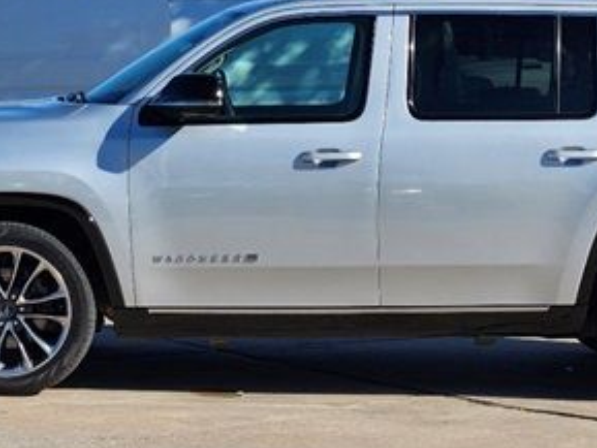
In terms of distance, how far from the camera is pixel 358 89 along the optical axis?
8766 millimetres

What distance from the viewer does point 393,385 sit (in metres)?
9.42

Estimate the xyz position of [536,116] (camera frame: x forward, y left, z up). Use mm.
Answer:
(8779, -1092, 493)

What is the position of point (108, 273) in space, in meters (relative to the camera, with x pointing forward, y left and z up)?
(8.77, 0.86, -0.22)

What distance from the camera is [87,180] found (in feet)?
28.5

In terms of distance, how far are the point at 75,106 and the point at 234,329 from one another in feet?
4.18

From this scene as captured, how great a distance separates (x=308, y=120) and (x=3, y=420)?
1.90 meters

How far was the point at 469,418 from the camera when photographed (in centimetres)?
857

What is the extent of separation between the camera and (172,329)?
8.85 m

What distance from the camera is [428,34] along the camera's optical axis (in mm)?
8823

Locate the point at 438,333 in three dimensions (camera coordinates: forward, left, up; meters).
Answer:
(8.85, -0.65, -0.50)

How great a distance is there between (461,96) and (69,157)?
5.95 feet

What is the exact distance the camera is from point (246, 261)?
8.70 metres

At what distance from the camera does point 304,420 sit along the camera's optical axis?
8470mm

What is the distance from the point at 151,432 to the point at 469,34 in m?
2.36

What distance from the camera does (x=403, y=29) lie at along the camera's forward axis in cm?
880

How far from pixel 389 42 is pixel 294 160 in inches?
28.2

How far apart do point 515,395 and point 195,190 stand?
73.2 inches
